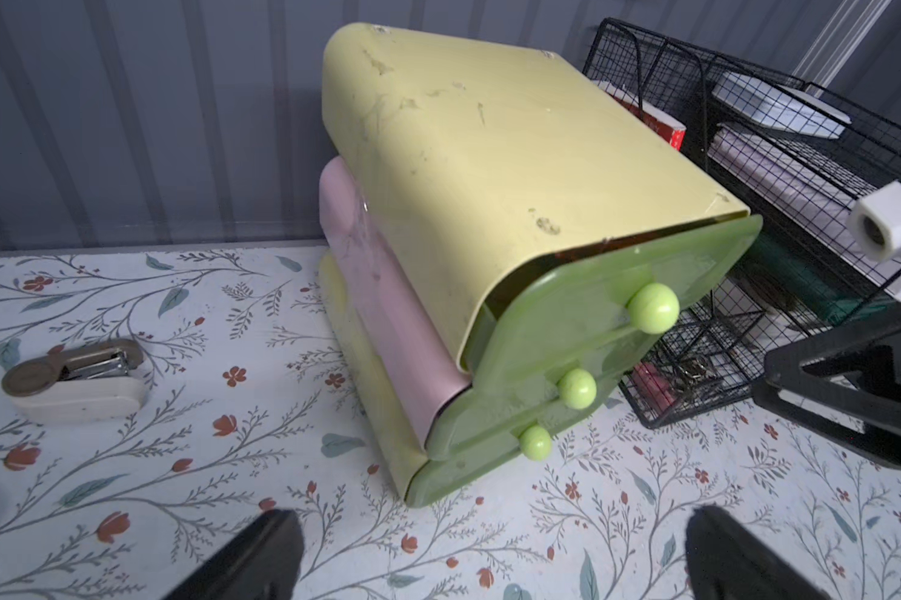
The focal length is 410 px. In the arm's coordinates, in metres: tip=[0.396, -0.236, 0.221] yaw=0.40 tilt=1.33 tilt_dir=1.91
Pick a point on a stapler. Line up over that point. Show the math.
Stapler: pixel (75, 384)
Spot straight below the gripper: below the picture
Offset right in the picture ≈ -0.230 m
Offset up in the picture ≈ 0.123 m
Picture right, in the arm's axes = (cos(yaw), sin(yaw)) = (cos(0.40), sin(0.40)) = (0.921, 0.389)
Picture up, in the arm's axes = (-sin(yaw), cos(yaw)) = (-0.389, 0.921)
Move = offset right × picture right + offset up × picture up = -0.230 × (0.921, 0.389) + 0.123 × (-0.389, 0.921) = (-0.260, 0.024) m
Goal = tip + move = (0.396, -0.236) + (-0.260, 0.024) = (0.136, -0.212) m
Length of the move = √((-0.260)² + 0.024²) = 0.261 m
Already lined up (within 0.02 m)? 0.261 ≥ 0.02, so no
